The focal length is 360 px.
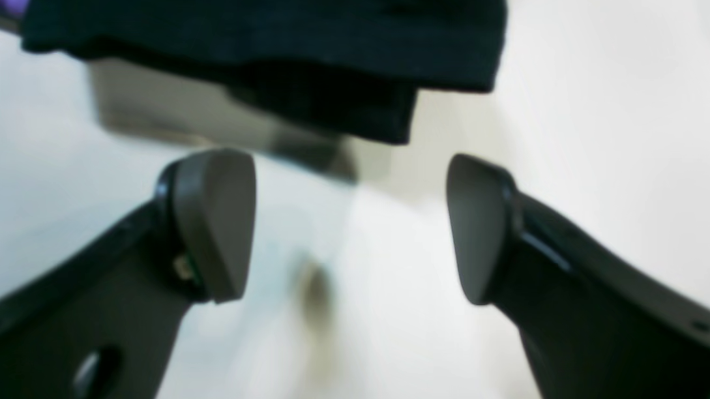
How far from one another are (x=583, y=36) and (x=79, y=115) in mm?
227

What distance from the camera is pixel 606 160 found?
16.6 centimetres

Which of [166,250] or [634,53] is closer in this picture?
[166,250]

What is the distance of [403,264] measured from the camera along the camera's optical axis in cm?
15.6

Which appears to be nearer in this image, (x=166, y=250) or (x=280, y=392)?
(x=166, y=250)

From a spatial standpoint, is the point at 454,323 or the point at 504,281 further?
the point at 454,323

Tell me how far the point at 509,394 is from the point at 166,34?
0.664 feet

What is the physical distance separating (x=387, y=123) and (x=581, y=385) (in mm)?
106

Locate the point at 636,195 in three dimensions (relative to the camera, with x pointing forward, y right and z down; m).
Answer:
(0.167, 0.131, -0.002)

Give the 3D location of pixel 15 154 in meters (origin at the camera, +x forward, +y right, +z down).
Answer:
(0.145, -0.141, -0.019)

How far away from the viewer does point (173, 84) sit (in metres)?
0.152

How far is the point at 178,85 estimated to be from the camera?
153 millimetres

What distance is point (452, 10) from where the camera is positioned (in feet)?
0.403

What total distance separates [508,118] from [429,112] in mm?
36

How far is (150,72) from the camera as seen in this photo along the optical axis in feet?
0.499

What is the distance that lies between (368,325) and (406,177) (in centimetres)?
6.6

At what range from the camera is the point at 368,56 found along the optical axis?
0.412 ft

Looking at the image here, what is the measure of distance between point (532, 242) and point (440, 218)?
0.085m

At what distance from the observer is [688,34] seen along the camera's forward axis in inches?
6.86

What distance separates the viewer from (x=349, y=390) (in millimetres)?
151

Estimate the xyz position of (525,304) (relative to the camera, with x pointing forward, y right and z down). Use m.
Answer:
(0.076, 0.036, 0.022)
